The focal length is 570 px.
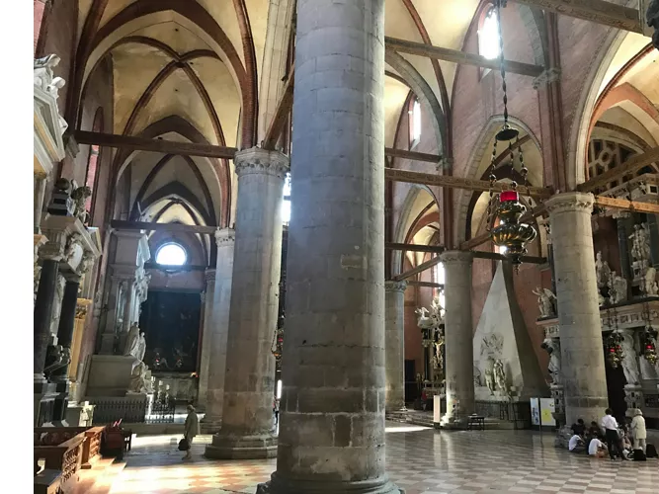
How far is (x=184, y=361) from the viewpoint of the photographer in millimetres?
36952

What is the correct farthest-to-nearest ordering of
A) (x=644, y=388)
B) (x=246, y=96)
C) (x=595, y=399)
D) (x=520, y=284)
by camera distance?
1. (x=520, y=284)
2. (x=644, y=388)
3. (x=246, y=96)
4. (x=595, y=399)

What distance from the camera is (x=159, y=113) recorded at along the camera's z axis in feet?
73.3

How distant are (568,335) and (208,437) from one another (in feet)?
33.1

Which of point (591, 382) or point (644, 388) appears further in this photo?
point (644, 388)

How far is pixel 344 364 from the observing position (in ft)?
15.9

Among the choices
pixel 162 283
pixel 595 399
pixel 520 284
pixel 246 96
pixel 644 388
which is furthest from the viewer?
pixel 162 283

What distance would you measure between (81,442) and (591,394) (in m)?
9.82

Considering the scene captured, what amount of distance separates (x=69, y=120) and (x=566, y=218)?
12.2 metres

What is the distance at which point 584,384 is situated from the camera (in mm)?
11894

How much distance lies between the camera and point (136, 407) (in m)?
18.1

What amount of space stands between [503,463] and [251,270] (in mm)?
6019

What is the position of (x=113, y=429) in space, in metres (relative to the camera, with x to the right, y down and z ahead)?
(-4.21, 3.56, 11.33)

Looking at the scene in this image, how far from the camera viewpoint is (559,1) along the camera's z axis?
339 inches

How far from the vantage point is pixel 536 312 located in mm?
23081

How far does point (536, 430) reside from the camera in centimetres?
1835

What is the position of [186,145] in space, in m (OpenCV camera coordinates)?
(-3.47, -2.46, 13.99)

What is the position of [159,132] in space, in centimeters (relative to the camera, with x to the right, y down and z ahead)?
(-675, -455, 2301)

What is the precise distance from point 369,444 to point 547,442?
36.1ft

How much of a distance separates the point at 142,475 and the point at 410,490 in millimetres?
4345

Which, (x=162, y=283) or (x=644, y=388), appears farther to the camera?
(x=162, y=283)

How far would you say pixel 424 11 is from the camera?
18.0 m
